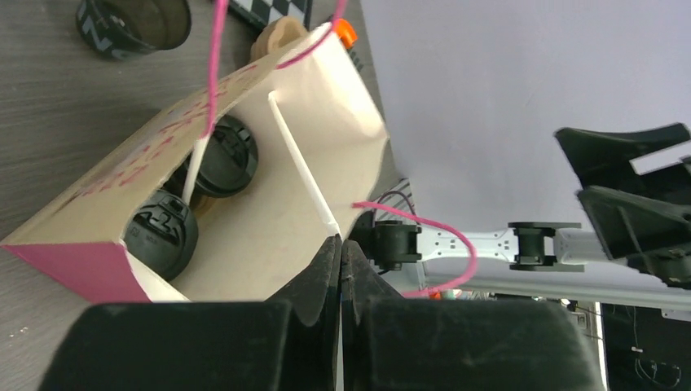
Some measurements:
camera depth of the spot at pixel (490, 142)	79.4 cm.
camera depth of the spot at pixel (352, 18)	78.5 cm.
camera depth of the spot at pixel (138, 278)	15.7 cm.
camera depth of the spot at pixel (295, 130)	34.7 cm.
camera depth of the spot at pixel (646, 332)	82.8 cm.
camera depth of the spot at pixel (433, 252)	61.1 cm.
